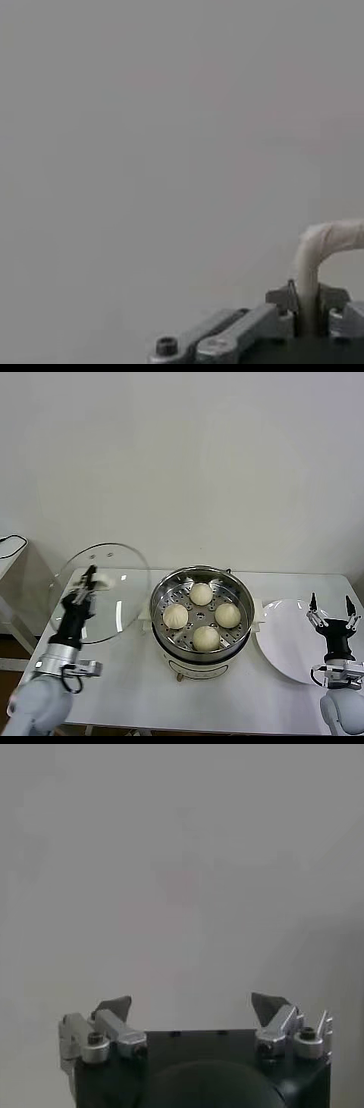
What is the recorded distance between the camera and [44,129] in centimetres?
62.2

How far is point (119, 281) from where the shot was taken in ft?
1.904

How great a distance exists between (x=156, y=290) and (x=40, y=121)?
26.3 centimetres

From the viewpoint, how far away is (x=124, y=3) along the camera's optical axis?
23.46 inches

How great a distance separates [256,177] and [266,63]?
0.135m

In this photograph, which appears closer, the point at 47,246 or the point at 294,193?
the point at 294,193

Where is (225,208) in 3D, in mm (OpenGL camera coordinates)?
(52, -32, -538)

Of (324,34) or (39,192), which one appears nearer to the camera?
(324,34)

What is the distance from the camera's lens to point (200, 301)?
1.789ft

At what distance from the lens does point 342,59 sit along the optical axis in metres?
0.497

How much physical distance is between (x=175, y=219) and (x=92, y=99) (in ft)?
0.613

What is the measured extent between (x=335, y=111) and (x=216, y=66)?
0.506 feet

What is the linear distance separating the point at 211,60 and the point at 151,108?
9.4cm

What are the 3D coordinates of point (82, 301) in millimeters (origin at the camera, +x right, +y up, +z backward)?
(-119, -149, -596)

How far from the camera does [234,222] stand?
0.534m

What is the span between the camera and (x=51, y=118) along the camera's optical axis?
62.0 centimetres

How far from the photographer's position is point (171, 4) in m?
0.574

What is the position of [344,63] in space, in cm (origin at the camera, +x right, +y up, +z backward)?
(18.6, 13.7, -49.6)

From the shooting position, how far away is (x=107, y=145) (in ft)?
1.944

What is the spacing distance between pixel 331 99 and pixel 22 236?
424 millimetres
